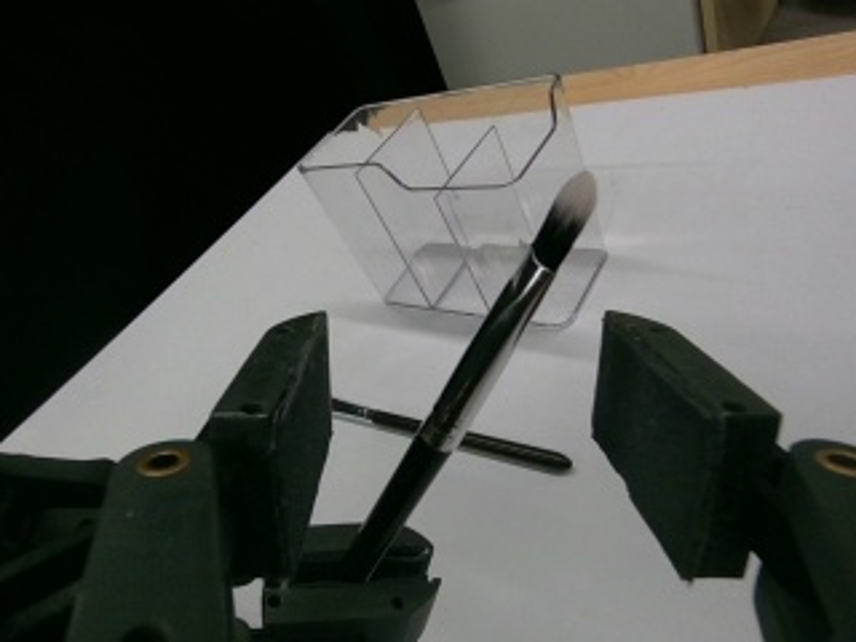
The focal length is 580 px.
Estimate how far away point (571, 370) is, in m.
0.263
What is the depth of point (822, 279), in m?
0.241
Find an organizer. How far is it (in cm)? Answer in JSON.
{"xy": [440, 191], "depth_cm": 25.3}
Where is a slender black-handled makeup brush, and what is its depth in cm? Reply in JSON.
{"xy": [520, 453], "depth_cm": 23.9}
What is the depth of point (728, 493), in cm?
7.0
